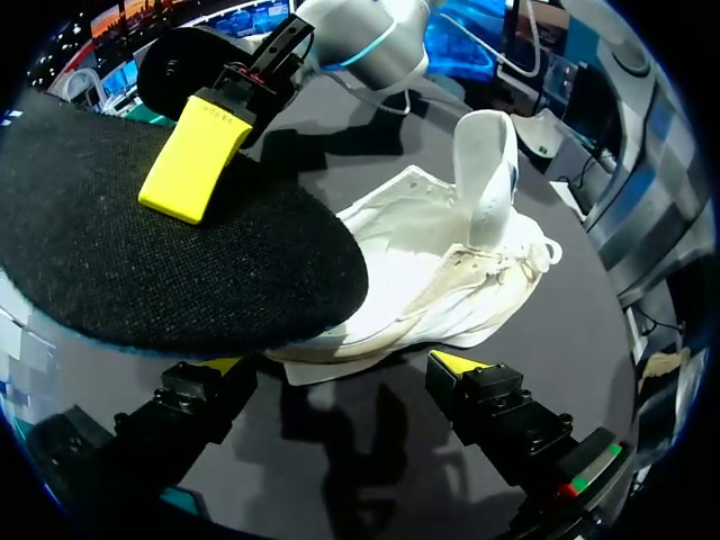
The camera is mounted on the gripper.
### From this vantage point, how far off is point <473, 270>?
112mm

### Point <471, 457> or point <533, 347>: which one is farther away from the camera?
point <533, 347>

### which is deeper point <383, 388> or point <392, 331>
point <383, 388>

### Which one is closer to the lens, point <370, 366> or point <280, 183>, in this image?
point <280, 183>

### What is the distance between point <473, 270> and point <471, 457>, measured point to point?
167mm

